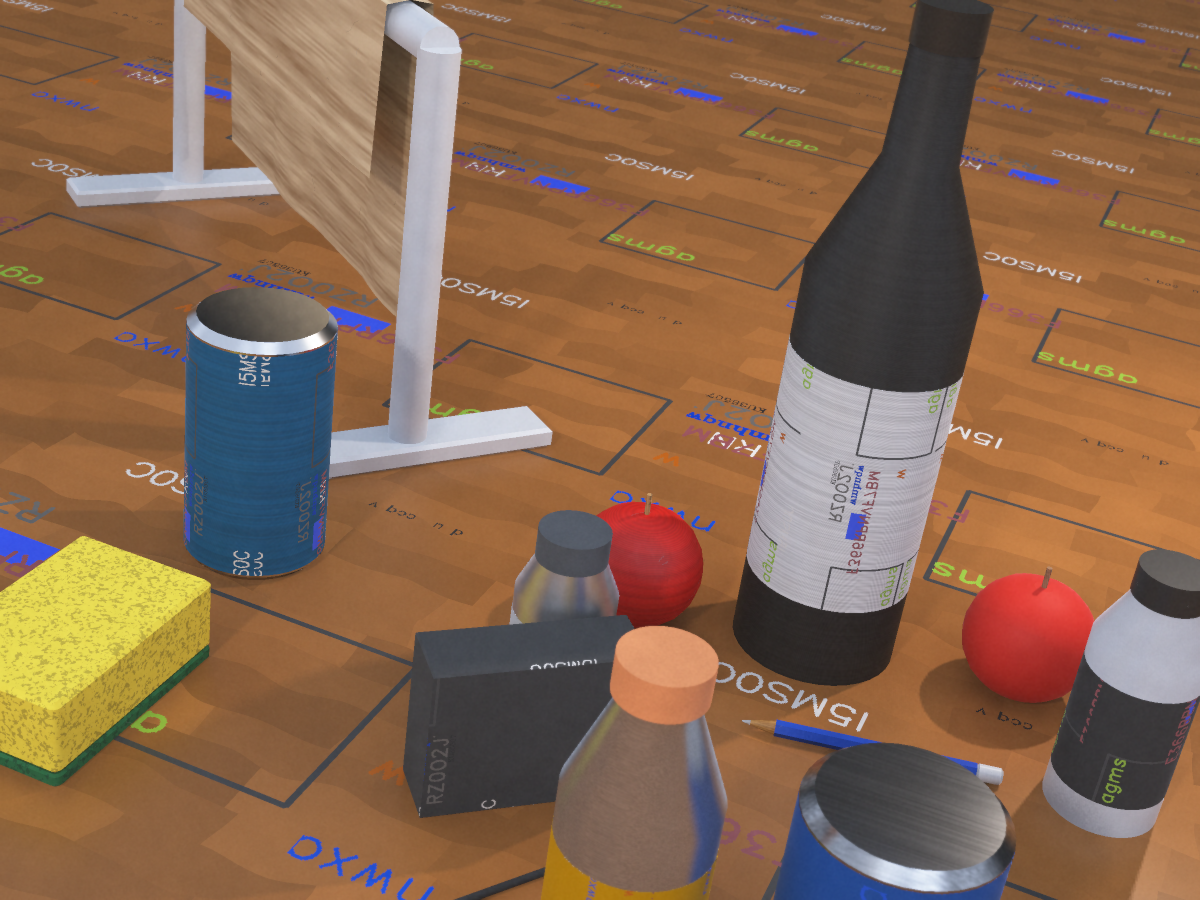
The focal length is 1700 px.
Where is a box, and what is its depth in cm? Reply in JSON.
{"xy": [503, 710], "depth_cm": 64.5}
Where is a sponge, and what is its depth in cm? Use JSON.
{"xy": [91, 652], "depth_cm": 66.0}
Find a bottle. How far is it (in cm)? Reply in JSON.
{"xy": [643, 781], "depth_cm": 48.8}
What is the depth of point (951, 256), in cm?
68.7
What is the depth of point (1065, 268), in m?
1.291
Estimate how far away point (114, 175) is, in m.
1.176
